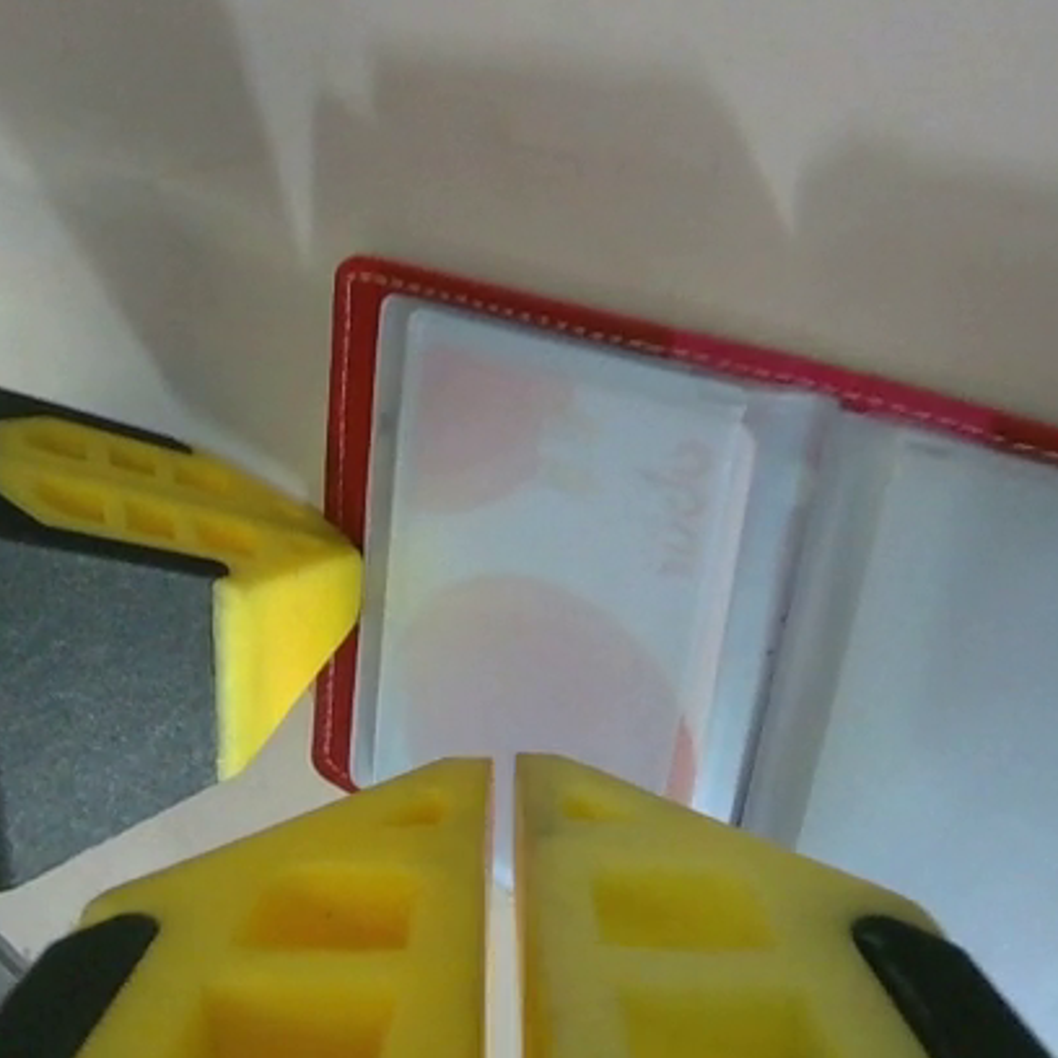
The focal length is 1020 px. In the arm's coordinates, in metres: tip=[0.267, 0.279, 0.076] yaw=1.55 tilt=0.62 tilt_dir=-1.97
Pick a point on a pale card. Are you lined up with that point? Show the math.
Pale card: at (538, 571)
Spot straight below the gripper: (718, 618)
Gap right in the picture ≈ -0.028 m
Gap up in the picture ≈ 0.000 m
Picture right, in the arm's axes = (cos(yaw), sin(yaw)) = (cos(1.55), sin(1.55)) = (0.021, 1.000)
Picture up, in the arm's axes = (-sin(yaw), cos(yaw)) = (-1.000, 0.021)
Move = gap right × picture right + gap up × picture up = -0.028 × (0.021, 1.000) + 0.000 × (-1.000, 0.021) = (-0.001, -0.028) m
New position = tip + move = (0.267, 0.279) + (-0.001, -0.028) = (0.266, 0.251) m
Length of the move = √((-0.001)² + (-0.028)²) = 0.028 m
Lined up (within 0.02 m)? 0.028 ≥ 0.02, so no
